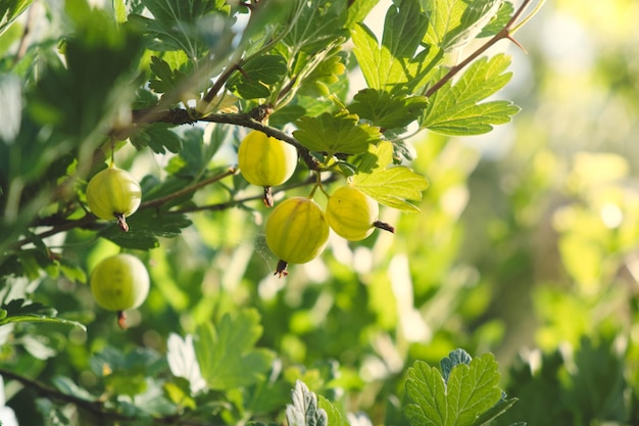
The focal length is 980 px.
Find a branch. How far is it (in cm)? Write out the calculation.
Pixel: (226, 120)
Edge pixels: (132, 111), (317, 162)
Size in pixels = sqrt((317 - 132)^2 + (162 - 111)^2) = 192 px
True size: about 5.0 cm
Depth = focal length * true size / size in pixels = 980 * 5.0 / 192 = 25.5 cm
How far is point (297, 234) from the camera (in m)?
0.26
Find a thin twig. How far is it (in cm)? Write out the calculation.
Pixel: (188, 189)
Edge pixels: (140, 207), (237, 170)
Size in pixels = sqrt((237 - 140)^2 + (207 - 170)^2) = 104 px
True size: about 3.1 cm
Depth = focal length * true size / size in pixels = 980 * 3.1 / 104 = 29.2 cm
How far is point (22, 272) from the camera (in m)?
0.29
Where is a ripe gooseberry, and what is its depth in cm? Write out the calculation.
Pixel: (296, 232)
Edge pixels: (281, 276), (308, 198)
Size in pixels = sqrt((308 - 281)^2 + (276 - 198)^2) = 83 px
True size: about 2.2 cm
Depth = focal length * true size / size in pixels = 980 * 2.2 / 83 = 26.0 cm
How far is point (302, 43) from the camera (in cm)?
25.3
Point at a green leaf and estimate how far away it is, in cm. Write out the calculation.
Pixel: (467, 98)
Edge pixels: (431, 130), (509, 63)
Size in pixels = sqrt((509 - 431)^2 + (130 - 63)^2) = 103 px
True size: about 2.9 cm
Depth = focal length * true size / size in pixels = 980 * 2.9 / 103 = 27.6 cm
